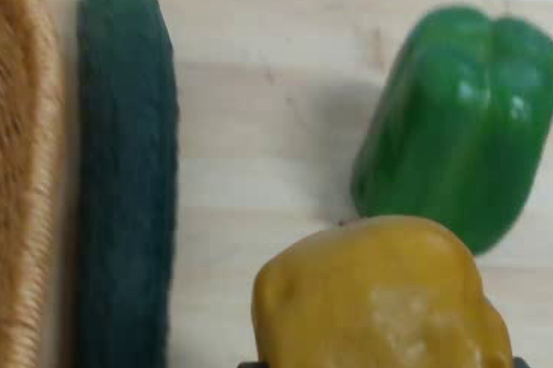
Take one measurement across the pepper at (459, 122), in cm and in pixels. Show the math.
Physical size ≈ 6.2 cm
Opposite edges: (381, 97), (543, 150)
Size in the image = √((543 - 381)² + (150 - 97)²) = 170 px
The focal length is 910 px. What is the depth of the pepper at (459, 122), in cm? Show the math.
Depth = focal length · physical size / size in the image = 910 · 6.2 / 170 = 33.2 cm
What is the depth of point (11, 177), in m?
0.339
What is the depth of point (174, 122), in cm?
35.8
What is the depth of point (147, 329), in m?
0.315
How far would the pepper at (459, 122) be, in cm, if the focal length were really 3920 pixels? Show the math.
Depth = focal length · physical size / size in the image = 3920 · 6.2 / 170 = 143.0 cm
